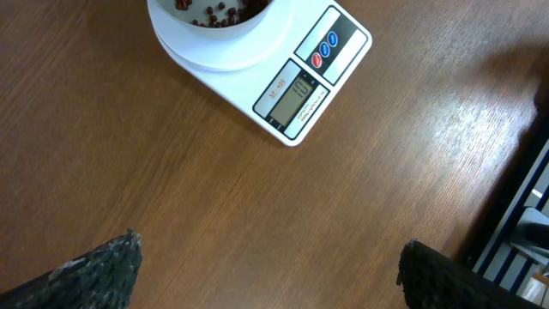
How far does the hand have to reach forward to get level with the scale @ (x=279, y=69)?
22.6 centimetres
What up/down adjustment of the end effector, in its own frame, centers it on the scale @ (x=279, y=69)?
up by 2.5 centimetres
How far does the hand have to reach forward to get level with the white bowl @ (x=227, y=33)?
18.4 centimetres
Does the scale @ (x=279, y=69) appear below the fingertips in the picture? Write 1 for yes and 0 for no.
0
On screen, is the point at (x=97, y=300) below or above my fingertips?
below
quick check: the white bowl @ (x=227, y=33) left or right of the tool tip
left
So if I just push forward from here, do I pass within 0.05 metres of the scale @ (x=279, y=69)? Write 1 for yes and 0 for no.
1
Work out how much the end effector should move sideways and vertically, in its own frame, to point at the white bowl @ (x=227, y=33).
left by 3.9 centimetres / up by 6.1 centimetres
